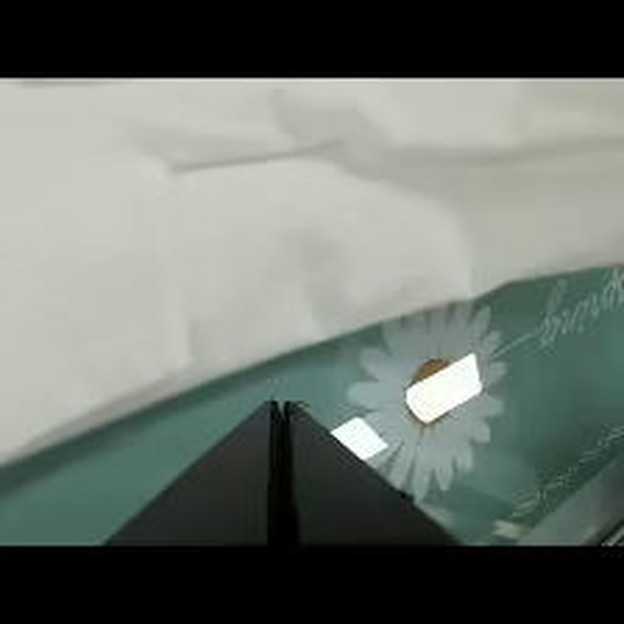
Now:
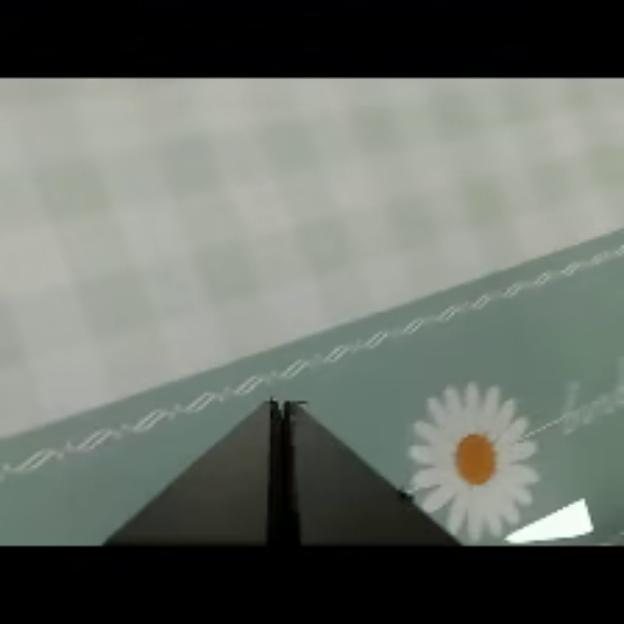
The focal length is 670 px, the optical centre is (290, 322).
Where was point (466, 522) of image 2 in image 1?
[412, 474]
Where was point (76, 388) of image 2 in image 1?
out of view
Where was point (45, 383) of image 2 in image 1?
out of view
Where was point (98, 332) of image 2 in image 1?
out of view
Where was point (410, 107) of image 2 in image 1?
out of view
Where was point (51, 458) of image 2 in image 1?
out of view
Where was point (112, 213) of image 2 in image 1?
out of view
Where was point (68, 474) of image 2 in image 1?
out of view
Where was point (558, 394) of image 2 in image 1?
[538, 299]
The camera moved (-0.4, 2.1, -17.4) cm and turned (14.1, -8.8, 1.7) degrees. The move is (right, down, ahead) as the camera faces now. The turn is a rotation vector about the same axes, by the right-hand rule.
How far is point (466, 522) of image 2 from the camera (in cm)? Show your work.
In image 1: (412, 474)
Lens distortion: small
Without the rotation = (412, 474) rotated by (-14.1, 8.8, -1.7) degrees = (548, 667)
Disparity in y = 667 - 522 = 145 px
Pixels from centre = 667 - 322 = 345 px
Depth = (focal length * move down - pixels from centre * move ahead) / disparity = (670 * 2.1 - 345 * (-17.4)) / 145 = (1407 - (-6003)) / 145 = 7410 / 145 = 51.1 cm
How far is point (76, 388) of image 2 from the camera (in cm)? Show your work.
In image 1: out of view, so can't triangulate
Estimated depth: about 39.9 cm
